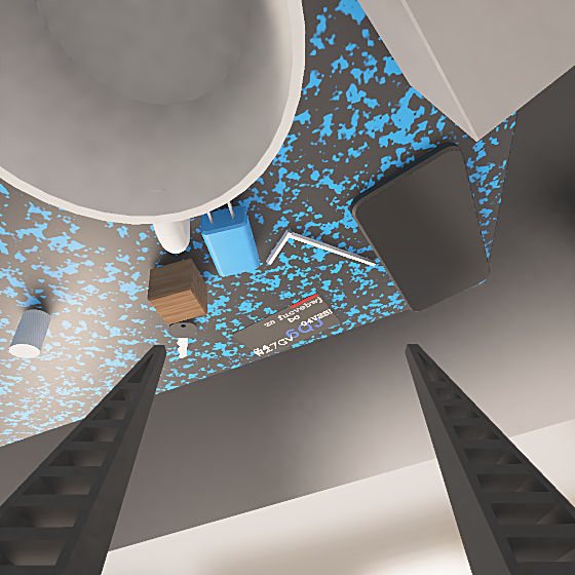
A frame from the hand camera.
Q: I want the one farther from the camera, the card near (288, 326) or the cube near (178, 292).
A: card
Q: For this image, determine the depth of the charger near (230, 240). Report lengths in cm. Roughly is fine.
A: 21
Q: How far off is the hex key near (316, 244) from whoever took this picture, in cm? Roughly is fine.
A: 25
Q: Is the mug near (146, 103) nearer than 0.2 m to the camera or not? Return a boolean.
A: true
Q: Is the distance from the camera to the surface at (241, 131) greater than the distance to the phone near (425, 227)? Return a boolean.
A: false
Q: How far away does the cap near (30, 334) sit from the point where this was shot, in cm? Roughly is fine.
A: 24
